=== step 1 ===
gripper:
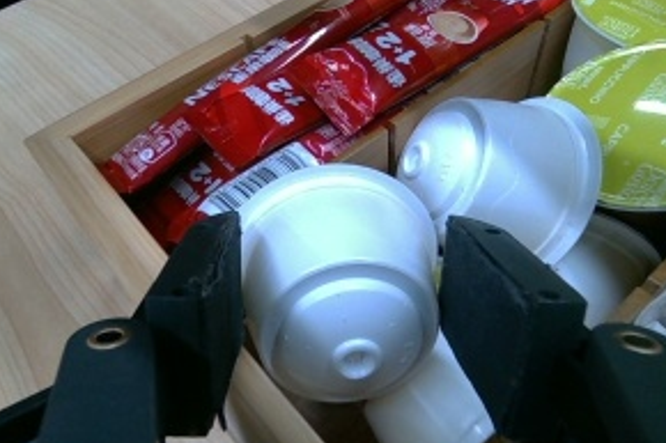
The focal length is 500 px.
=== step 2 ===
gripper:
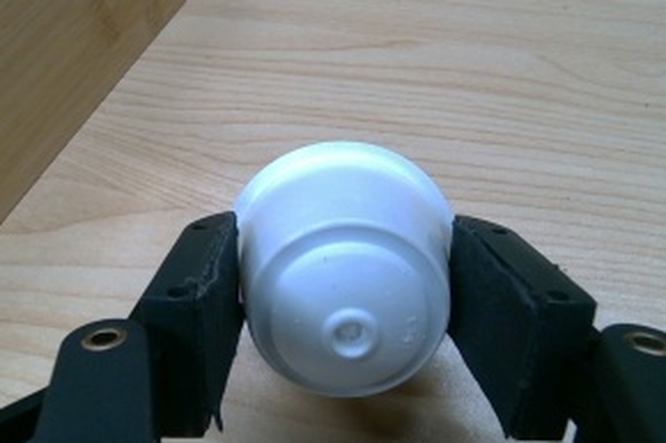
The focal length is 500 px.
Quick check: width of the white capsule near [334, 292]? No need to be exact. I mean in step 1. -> 34 mm
